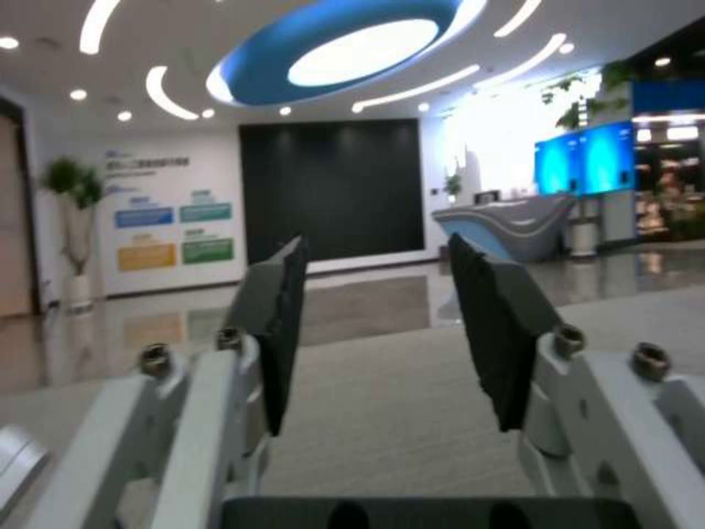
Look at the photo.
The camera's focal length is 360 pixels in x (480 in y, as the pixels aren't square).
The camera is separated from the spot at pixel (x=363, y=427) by 1.47 metres.
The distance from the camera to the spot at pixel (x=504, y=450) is 1.21 metres.
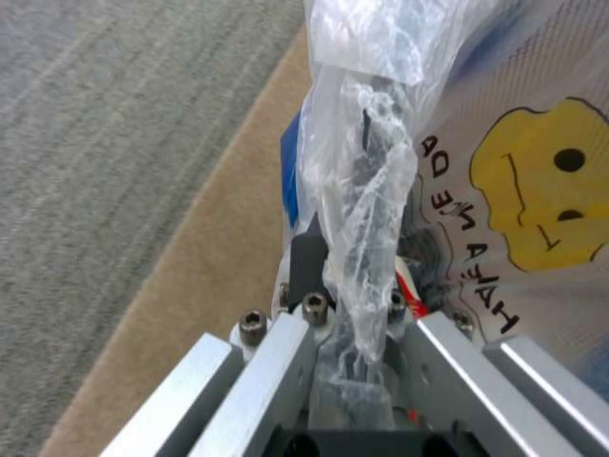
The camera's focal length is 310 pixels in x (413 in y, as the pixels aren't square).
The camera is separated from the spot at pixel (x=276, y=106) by 0.48 metres.
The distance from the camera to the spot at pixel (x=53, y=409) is 0.32 metres.
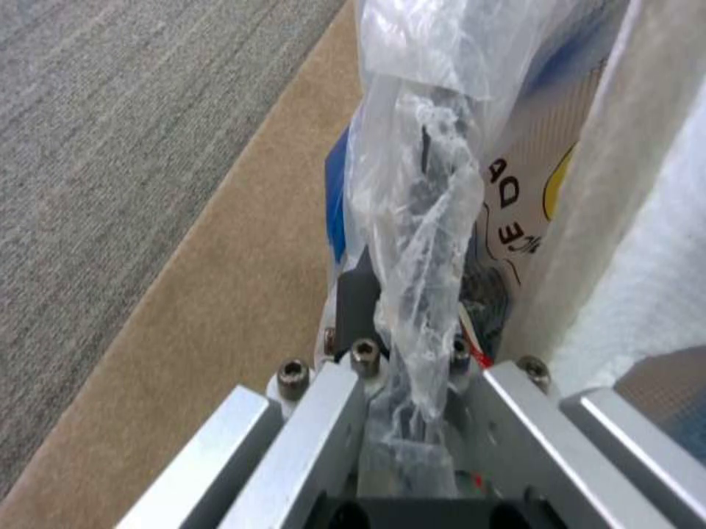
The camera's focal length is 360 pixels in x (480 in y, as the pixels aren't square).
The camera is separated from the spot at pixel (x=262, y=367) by 0.40 metres.
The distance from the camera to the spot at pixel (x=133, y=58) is 0.53 metres.
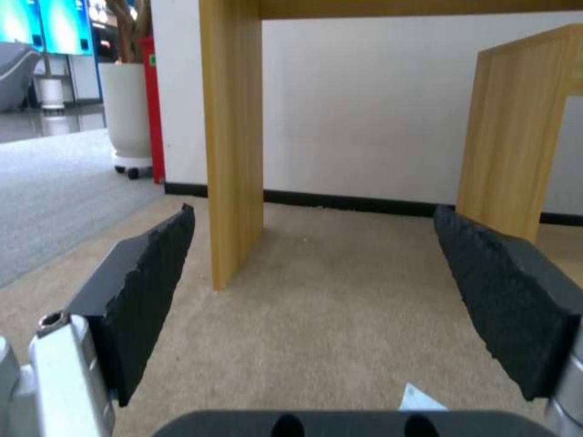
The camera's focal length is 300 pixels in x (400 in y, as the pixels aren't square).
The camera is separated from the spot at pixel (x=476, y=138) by 0.82 metres.
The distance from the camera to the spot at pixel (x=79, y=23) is 6.50 metres.
